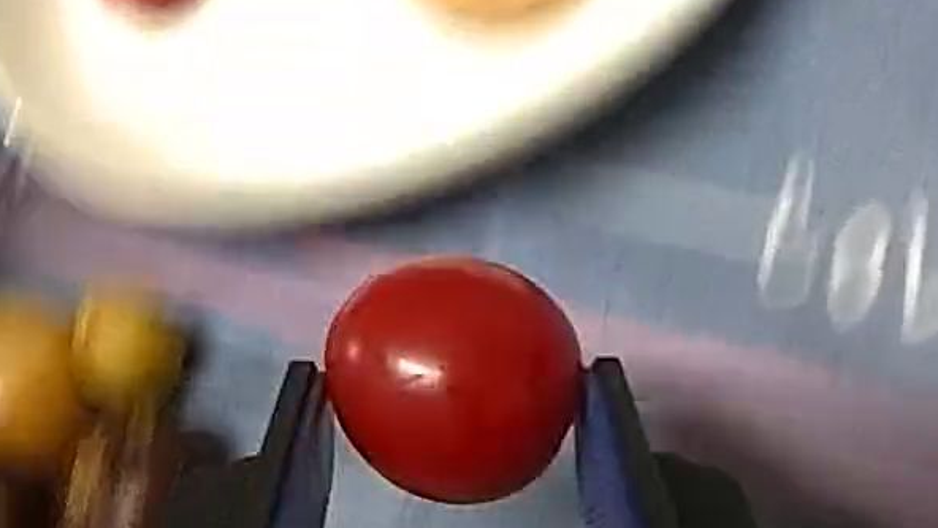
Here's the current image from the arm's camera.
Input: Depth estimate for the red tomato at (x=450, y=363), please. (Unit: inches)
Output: 4.4 inches
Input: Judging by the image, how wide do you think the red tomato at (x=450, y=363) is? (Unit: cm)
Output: 3.1 centimetres
